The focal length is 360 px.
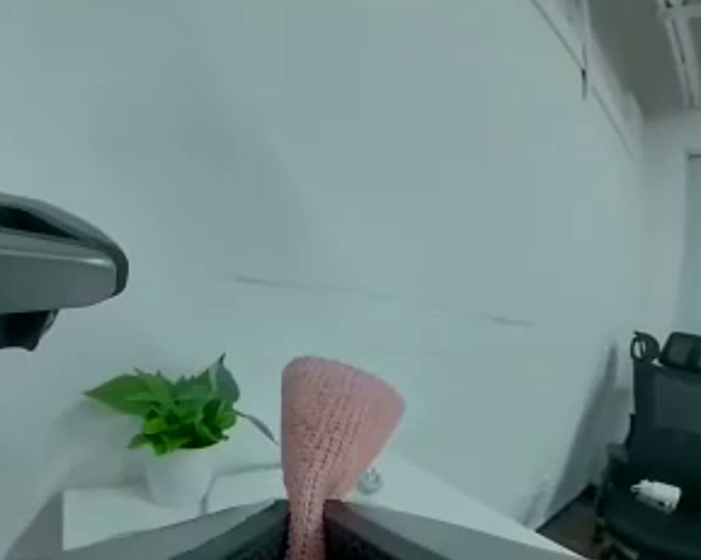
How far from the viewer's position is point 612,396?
211.5 cm

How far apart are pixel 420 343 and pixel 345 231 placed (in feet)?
1.033

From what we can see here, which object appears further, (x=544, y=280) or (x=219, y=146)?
(x=544, y=280)

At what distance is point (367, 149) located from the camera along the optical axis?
670 mm

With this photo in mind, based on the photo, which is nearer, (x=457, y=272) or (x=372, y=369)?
(x=372, y=369)

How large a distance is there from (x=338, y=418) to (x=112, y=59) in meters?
0.544

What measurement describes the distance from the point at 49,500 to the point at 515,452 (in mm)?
1373

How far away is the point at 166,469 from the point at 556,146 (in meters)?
1.445

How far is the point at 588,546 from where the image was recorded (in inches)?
60.44

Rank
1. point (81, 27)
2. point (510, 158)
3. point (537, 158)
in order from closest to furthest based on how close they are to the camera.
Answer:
1. point (81, 27)
2. point (510, 158)
3. point (537, 158)

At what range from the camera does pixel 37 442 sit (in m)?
0.349

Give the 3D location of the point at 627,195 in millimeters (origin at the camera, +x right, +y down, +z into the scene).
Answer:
(1624, -530, 1900)

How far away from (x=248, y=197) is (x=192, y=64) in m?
0.212

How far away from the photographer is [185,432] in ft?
1.256

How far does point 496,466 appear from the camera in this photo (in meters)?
1.113

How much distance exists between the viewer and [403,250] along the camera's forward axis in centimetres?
74.4

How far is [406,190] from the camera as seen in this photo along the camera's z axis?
73.9 centimetres

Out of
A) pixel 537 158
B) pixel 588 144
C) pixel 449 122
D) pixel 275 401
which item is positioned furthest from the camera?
pixel 588 144

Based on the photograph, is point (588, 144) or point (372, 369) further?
point (588, 144)

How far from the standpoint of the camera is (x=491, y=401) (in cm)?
102.9

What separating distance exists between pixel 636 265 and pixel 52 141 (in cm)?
295.7

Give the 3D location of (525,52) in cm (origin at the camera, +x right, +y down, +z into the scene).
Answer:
(55.9, -73.4, 104.3)

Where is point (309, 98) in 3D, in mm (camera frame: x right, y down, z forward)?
(-65, -306, 587)
